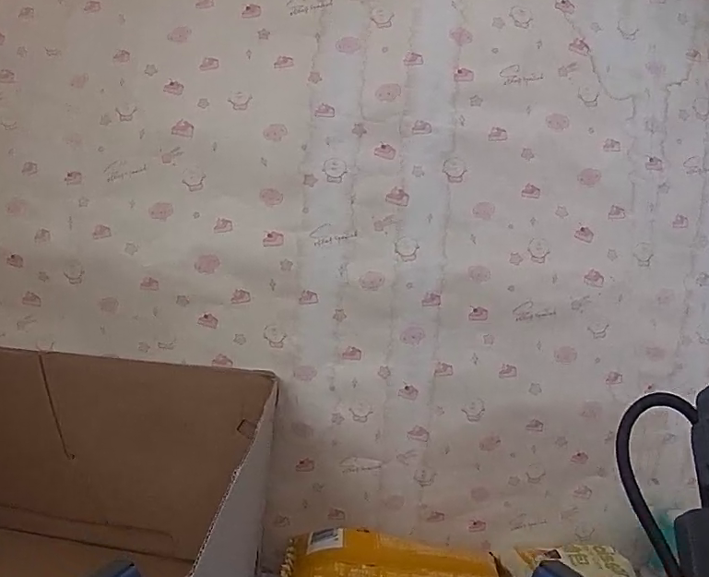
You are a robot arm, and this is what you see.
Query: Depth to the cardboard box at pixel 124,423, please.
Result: about 343mm
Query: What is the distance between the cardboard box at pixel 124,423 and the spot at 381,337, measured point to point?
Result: about 142mm
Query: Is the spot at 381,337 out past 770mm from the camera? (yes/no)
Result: no
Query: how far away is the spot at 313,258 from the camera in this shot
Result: about 339mm
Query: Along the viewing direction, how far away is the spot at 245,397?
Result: about 345mm
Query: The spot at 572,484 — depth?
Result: about 362mm
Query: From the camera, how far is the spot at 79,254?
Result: about 334mm
